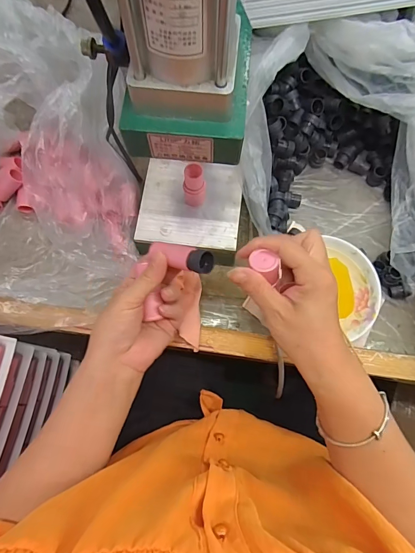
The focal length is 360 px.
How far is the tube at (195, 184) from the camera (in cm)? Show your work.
Edges: (194, 162), (194, 207)
Actual size ~ 5.2 cm
Size in the image = 207 - 162 = 45 px
Depth = focal length * actual size / size in the image = 360 * 5.2 / 45 = 41.6 cm
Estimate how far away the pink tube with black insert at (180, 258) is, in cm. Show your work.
Edges: (148, 250), (214, 264)
Actual size ~ 5.9 cm
Size in the image = sqrt((214 - 148)**2 + (264 - 250)**2) = 67 px
Depth = focal length * actual size / size in the image = 360 * 5.9 / 67 = 31.7 cm
